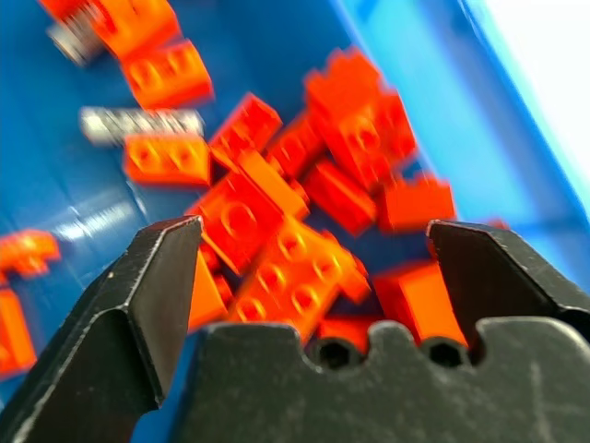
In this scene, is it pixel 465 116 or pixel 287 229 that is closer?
pixel 287 229

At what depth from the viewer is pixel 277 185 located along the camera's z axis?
154 mm

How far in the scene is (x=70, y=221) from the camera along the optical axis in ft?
0.509

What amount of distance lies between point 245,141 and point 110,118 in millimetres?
58

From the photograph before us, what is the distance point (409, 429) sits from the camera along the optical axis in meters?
0.041

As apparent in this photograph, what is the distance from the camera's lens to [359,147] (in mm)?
152

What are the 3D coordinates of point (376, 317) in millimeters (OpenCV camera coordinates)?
(37, 42, 157)

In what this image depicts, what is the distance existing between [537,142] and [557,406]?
18.4 centimetres

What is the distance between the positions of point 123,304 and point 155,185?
0.364ft

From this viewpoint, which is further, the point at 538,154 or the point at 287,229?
the point at 538,154

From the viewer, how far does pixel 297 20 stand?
0.591 feet

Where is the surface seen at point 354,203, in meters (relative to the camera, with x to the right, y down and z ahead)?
(0.027, -0.007, 0.156)

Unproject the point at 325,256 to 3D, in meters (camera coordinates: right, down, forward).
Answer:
(0.014, 0.014, 0.141)

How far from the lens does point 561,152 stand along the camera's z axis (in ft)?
0.607

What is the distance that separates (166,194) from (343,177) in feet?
0.260

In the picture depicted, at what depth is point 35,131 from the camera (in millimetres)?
160

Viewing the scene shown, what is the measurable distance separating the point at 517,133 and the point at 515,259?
14.8 centimetres

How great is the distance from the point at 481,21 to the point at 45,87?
0.717 ft

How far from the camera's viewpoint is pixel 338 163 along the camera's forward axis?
0.534ft

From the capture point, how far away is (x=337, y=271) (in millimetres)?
140
